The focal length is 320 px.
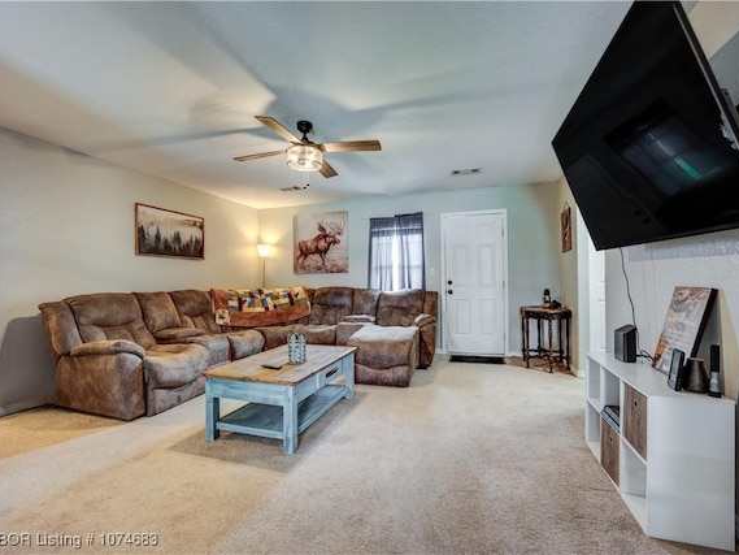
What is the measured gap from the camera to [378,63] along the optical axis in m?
1.91

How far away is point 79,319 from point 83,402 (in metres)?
0.71

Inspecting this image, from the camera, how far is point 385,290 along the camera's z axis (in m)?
4.87

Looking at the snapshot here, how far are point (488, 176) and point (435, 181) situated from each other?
656 millimetres

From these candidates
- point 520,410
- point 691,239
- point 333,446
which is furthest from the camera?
point 520,410

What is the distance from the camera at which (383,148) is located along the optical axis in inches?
124

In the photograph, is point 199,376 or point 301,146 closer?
point 301,146

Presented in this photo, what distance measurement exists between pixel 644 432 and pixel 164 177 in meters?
4.87

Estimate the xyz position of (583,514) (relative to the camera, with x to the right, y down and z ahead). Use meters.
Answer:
(0.96, 1.06, 1.45)

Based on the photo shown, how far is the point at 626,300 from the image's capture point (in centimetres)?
219

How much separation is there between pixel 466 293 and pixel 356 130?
9.26ft

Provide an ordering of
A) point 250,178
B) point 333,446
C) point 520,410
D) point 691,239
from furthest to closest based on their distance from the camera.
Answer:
1. point 250,178
2. point 520,410
3. point 333,446
4. point 691,239

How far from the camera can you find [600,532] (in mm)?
1346

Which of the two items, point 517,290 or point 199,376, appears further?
point 517,290

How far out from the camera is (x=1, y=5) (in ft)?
4.91

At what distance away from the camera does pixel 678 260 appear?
64.4 inches

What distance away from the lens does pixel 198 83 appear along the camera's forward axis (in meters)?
2.10

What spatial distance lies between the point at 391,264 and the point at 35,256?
3.85 m

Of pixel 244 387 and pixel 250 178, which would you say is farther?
pixel 250 178

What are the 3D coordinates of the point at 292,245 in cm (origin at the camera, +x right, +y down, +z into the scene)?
(-130, -55, 551)

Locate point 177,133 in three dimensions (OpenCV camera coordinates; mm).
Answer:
(-1646, -1236, 2787)

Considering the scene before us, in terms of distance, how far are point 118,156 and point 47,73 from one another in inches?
56.3

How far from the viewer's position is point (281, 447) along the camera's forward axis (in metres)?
2.06
